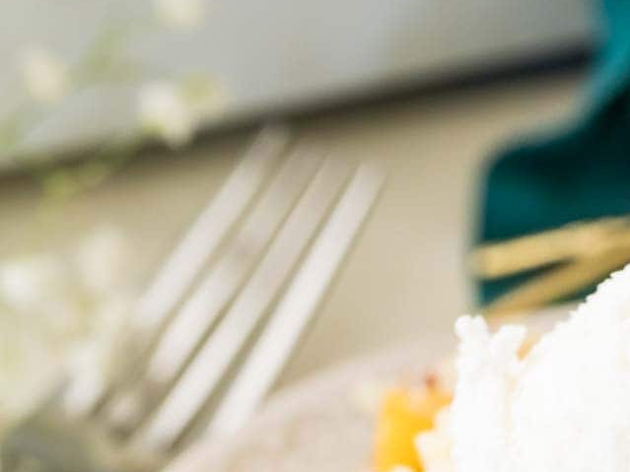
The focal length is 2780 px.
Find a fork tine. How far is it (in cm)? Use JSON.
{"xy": [244, 311], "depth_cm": 40.1}
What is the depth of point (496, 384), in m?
0.28
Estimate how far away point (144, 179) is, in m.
0.47
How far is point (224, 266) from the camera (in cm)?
41.2
